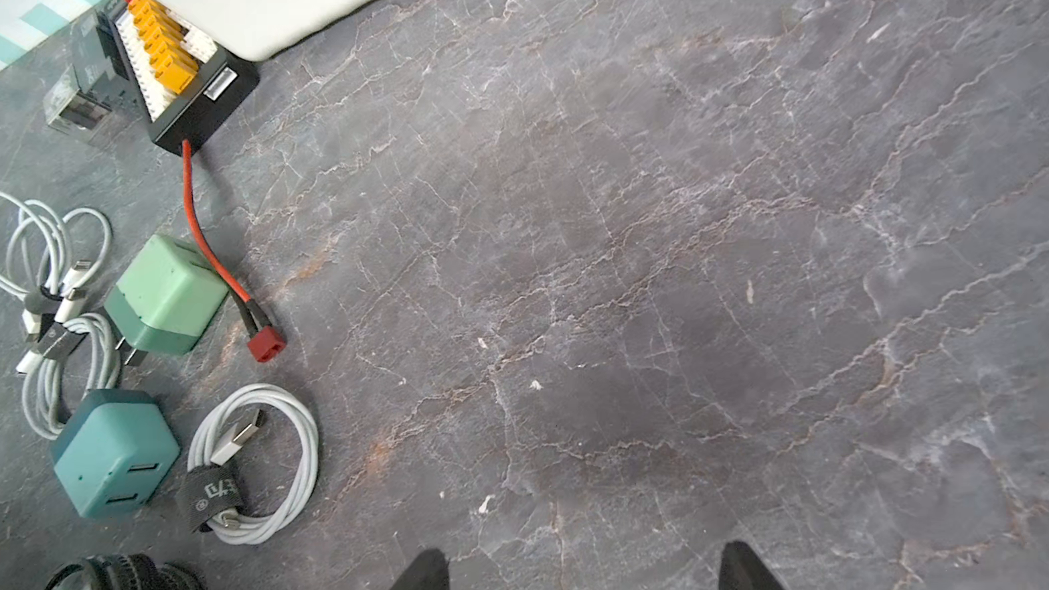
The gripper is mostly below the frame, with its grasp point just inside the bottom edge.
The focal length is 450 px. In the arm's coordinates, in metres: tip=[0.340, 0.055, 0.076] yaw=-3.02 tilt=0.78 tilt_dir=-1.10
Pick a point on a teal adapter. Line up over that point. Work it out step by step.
Teal adapter: at (113, 448)
Where the gripper would land: (640, 535)
Gap right in the picture ≈ -0.244 m
Gap up in the picture ≈ 0.026 m
Picture right, in the arm's axes = (cos(yaw), sin(yaw)) = (cos(-3.02), sin(-3.02)) = (-0.993, -0.121)
Picture up, in the arm's axes = (-sin(yaw), cos(yaw)) = (0.121, -0.993)
Move = gap right × picture right + gap up × picture up = -0.244 × (-0.993, -0.121) + 0.026 × (0.121, -0.993) = (0.245, 0.004) m
Target = tip + move = (0.340, 0.055) + (0.245, 0.004) = (0.585, 0.059) m
Distance to move = √(0.245² + 0.004²) = 0.245 m
Lined up before moving (within 0.02 m)? 0.245 ≥ 0.02, so no
